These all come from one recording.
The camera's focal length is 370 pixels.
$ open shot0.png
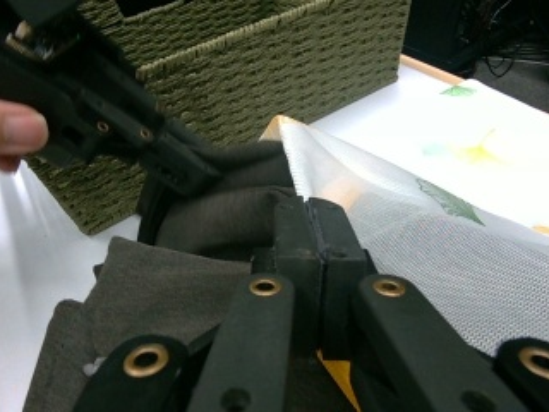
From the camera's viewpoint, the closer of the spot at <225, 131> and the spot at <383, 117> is the spot at <225, 131>.
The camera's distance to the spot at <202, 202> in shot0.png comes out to 20.2 centimetres.
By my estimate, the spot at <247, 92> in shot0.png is 32.4 centimetres from the camera.
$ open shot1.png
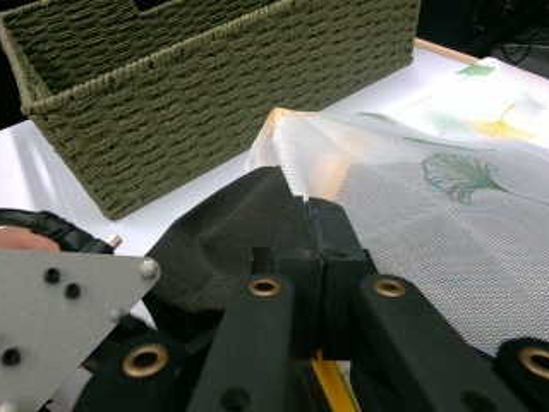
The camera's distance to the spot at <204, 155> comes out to 34.1 centimetres.
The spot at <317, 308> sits 8.4 centimetres from the camera.
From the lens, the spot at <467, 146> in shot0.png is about 34.3 centimetres away.
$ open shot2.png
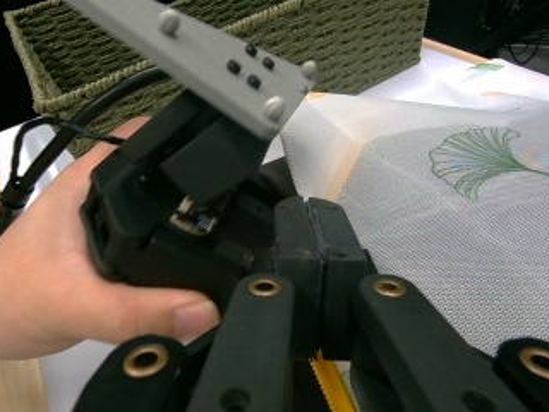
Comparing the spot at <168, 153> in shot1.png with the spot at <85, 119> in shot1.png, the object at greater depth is the spot at <168, 153> in shot1.png.
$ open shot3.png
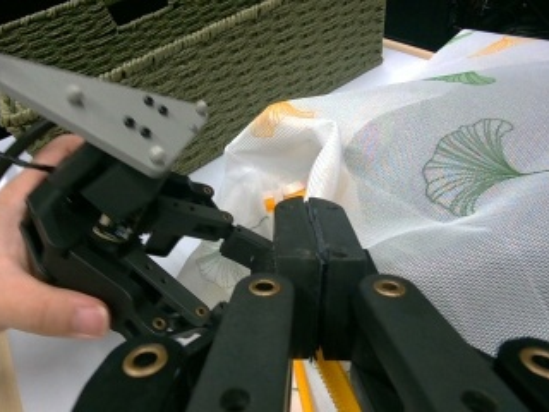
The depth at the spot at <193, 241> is 30.6 centimetres.
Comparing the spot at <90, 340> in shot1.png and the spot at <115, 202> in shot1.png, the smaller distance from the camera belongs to the spot at <90, 340> in shot1.png.
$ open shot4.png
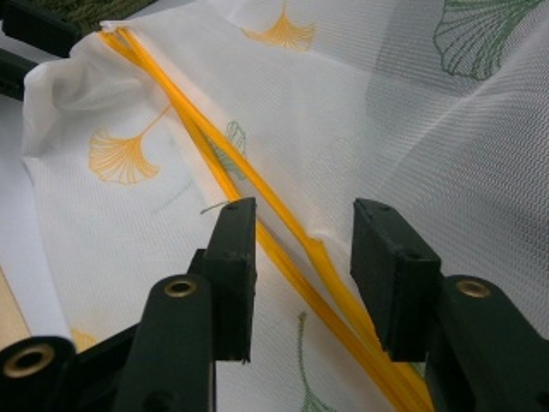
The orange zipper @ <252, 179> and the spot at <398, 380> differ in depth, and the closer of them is the spot at <398, 380>.
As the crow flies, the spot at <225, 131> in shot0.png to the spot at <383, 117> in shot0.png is 16.7 centimetres.
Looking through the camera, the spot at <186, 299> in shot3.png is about 18.2 centimetres away.
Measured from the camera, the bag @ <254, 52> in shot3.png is 33.8 centimetres away.
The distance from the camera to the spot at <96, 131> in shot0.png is 16.4 centimetres.
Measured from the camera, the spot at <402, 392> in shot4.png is 10.5 centimetres away.
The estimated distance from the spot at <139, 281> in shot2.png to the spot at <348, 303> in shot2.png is 8.2 centimetres.
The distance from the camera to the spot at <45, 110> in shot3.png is 12.3 centimetres.
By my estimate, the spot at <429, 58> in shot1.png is 43.2 centimetres from the camera.
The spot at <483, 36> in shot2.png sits 151.9 centimetres from the camera.
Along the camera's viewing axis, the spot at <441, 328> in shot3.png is 6.1 centimetres out.
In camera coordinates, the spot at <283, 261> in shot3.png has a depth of 8.0 centimetres.
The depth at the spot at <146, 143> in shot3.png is 14.2 centimetres.
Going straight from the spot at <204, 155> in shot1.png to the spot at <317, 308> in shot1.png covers 27.6 centimetres.
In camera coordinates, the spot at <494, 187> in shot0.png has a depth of 30.7 centimetres.
